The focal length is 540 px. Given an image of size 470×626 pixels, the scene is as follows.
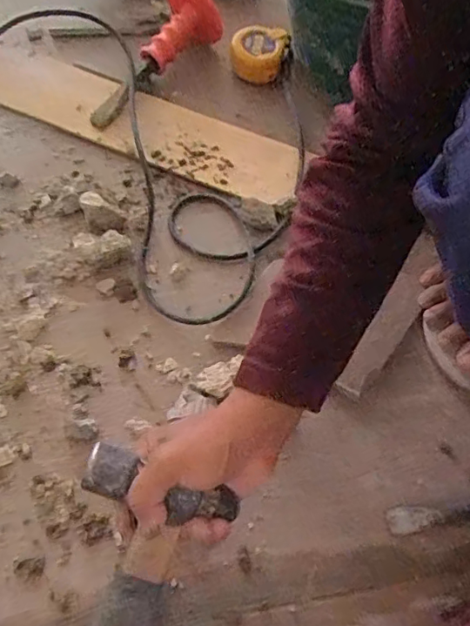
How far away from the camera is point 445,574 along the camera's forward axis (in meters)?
0.41

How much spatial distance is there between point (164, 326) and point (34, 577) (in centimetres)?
23.5

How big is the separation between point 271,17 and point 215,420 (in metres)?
0.63

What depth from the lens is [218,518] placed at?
36.2cm

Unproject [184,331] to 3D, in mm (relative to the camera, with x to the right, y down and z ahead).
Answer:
(-47, 18, 504)

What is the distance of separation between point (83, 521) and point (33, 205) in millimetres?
318

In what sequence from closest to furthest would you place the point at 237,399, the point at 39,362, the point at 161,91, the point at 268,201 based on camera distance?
the point at 237,399 → the point at 39,362 → the point at 268,201 → the point at 161,91

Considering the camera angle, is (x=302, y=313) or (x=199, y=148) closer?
(x=302, y=313)

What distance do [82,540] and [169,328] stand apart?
197mm

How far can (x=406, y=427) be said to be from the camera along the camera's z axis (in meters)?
0.47

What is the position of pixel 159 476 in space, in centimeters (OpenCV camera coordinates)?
(-4.8, 10.6, 34.1)

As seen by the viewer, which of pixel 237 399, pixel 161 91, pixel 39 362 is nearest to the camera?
pixel 237 399

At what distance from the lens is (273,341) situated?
0.37 meters

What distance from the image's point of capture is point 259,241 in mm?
543

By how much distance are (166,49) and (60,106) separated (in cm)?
13.6

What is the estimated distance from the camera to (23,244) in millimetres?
542

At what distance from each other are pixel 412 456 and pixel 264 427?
6.87 inches

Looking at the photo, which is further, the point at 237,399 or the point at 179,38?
the point at 179,38

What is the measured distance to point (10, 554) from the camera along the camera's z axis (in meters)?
0.42

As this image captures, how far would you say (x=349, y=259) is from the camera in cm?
38.0

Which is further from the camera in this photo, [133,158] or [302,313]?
[133,158]

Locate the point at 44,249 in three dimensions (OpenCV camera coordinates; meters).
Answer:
(-0.188, -0.062, 0.541)

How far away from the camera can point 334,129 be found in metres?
0.38
